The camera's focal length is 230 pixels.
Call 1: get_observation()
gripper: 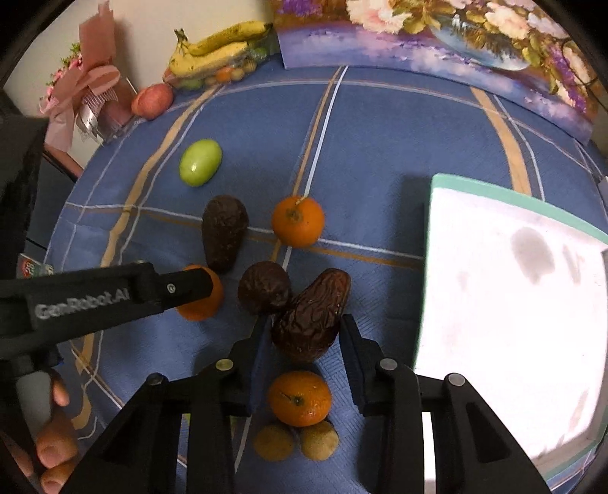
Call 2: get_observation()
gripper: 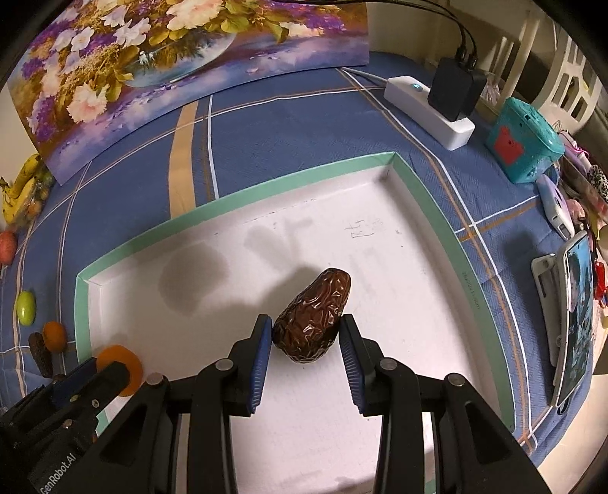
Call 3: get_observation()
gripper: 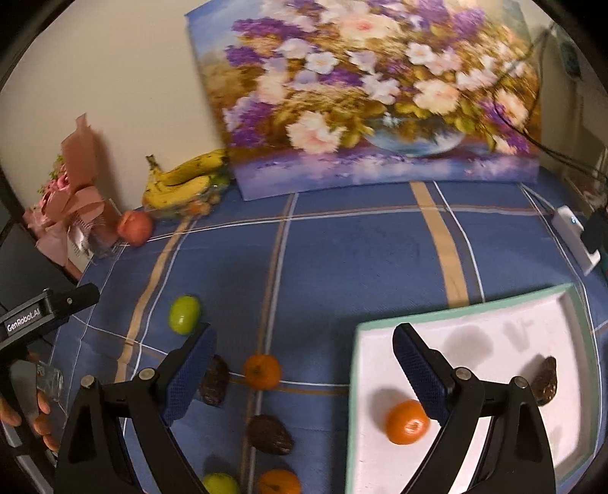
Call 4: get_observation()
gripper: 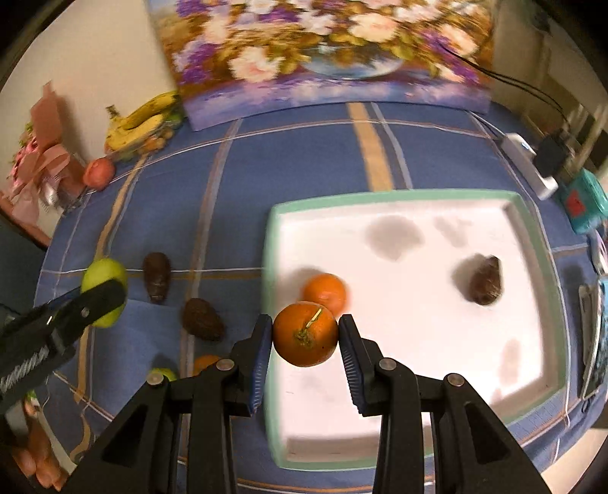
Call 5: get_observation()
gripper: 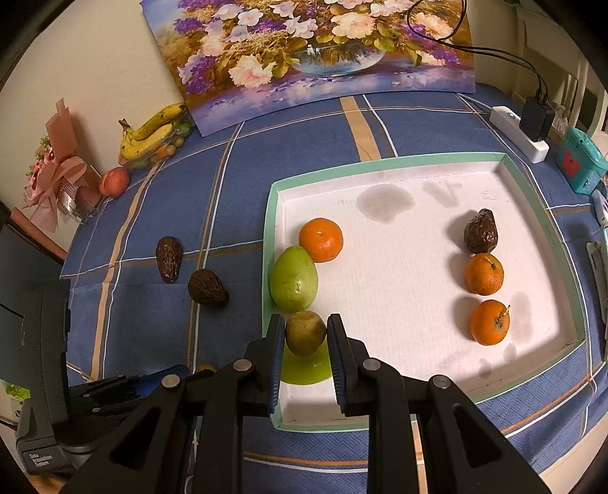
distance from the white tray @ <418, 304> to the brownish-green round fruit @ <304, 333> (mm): 107
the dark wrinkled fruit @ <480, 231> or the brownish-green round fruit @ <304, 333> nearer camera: brownish-green round fruit
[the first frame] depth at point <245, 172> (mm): 203
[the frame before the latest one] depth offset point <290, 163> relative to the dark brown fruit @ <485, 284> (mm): 121
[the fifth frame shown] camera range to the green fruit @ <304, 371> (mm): 145
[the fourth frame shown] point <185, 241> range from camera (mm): 256
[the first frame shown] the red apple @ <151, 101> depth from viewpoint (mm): 289
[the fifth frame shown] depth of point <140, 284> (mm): 270
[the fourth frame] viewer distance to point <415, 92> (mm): 290
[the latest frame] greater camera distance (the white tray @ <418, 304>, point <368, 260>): point <368, 260>
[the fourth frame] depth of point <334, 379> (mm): 172
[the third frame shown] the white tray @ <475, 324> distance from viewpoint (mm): 181
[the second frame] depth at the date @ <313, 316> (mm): 110
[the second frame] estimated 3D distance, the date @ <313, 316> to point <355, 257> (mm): 63
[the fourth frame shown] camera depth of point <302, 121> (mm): 315
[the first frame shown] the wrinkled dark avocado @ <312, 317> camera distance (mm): 112
